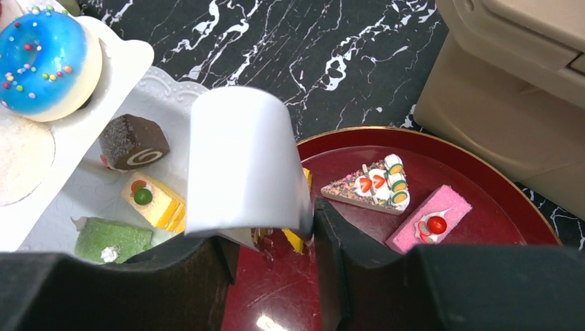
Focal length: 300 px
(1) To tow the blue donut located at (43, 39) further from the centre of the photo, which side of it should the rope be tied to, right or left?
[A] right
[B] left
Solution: B
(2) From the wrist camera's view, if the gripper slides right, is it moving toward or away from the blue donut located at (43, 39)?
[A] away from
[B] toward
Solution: A
